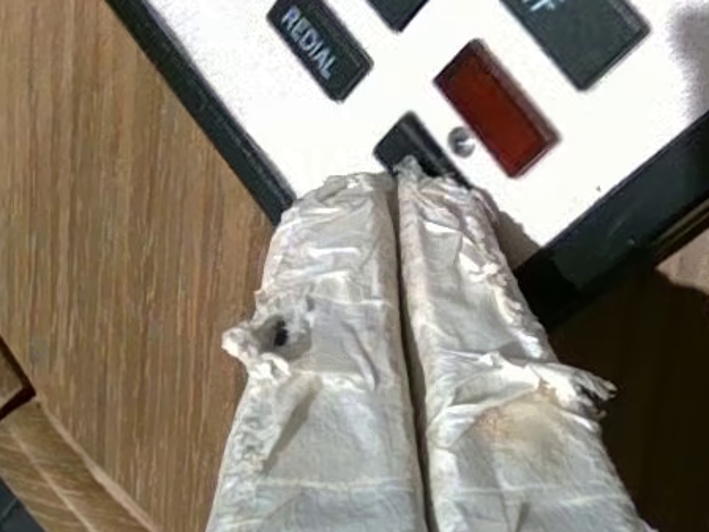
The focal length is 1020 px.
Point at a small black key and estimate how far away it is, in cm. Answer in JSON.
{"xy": [411, 147], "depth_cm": 12.4}
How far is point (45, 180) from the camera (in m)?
0.21
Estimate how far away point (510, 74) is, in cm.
11.5
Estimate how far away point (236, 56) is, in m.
0.14
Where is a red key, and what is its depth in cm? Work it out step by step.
Location: (496, 109)
Opposite edges: (455, 59), (536, 162)
Size in pixels = √((536 - 455)² + (162 - 59)²) = 131 px
Real size ≈ 1.5 cm
Distance from the camera = focal length × real size / size in pixels = 1020 × 1.5 / 131 = 11.7 cm
